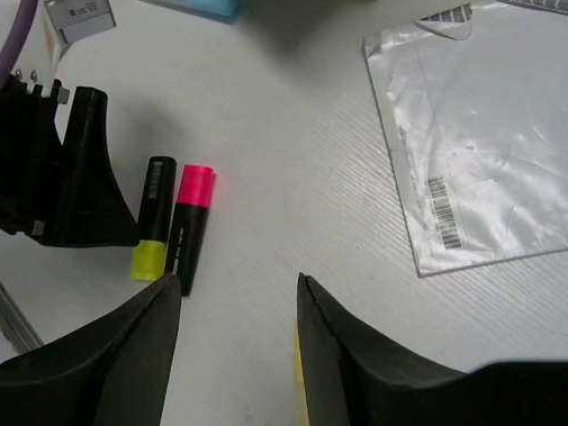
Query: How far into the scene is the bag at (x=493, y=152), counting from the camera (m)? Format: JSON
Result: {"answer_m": 0.31}
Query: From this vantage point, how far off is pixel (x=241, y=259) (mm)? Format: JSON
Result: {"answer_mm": 344}
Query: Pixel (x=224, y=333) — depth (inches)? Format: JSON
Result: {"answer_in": 13}
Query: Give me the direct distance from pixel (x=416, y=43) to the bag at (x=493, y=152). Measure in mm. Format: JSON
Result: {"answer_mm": 99}
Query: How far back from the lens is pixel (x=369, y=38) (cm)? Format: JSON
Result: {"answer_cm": 34}
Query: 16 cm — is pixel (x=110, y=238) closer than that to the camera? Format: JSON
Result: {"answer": false}
